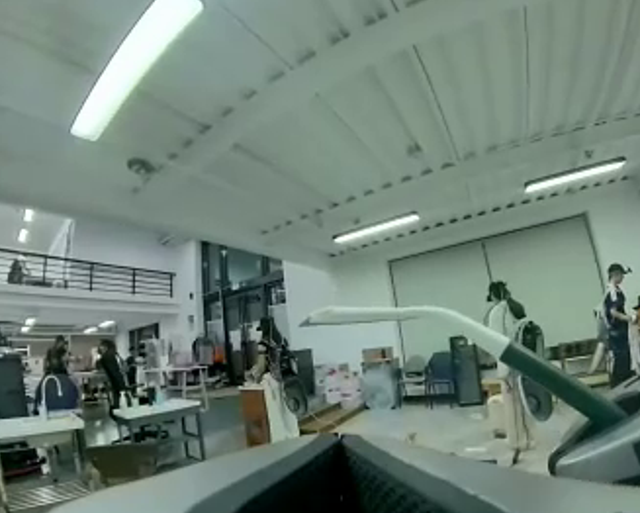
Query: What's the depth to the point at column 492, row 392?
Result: The depth is 9.4 ft.
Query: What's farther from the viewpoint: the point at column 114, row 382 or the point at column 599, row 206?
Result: The point at column 599, row 206 is farther.
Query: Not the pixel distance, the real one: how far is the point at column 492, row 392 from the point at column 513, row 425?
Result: approx 2.8 ft
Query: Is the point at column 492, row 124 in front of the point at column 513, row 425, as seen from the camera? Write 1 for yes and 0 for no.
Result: 0
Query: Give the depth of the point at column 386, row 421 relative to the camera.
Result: Close to 11.7 ft.
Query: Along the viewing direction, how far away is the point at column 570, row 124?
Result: 7.4 ft, roughly.
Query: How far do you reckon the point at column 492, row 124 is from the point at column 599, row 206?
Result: Just about 9.8 ft.
